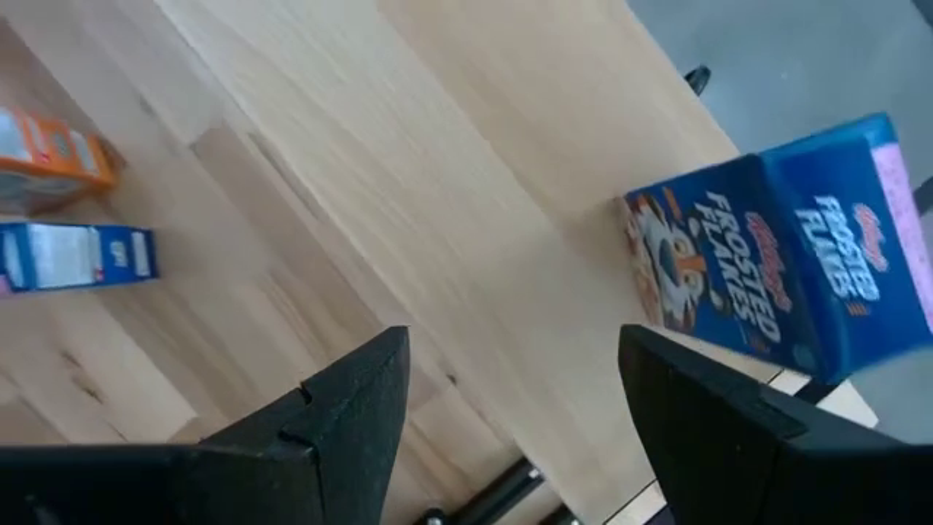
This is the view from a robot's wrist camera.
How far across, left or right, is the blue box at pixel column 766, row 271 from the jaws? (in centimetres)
8.3 cm right.
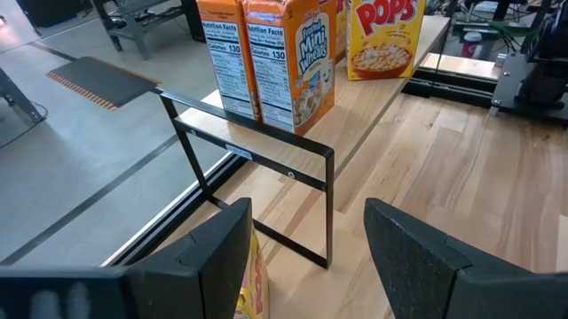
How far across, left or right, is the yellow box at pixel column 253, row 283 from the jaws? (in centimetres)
3.7 cm left.
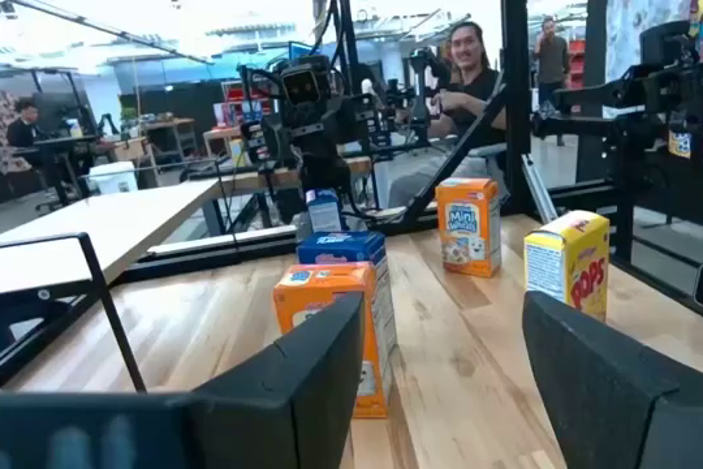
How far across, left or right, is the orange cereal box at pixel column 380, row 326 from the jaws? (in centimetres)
3.6 cm left.
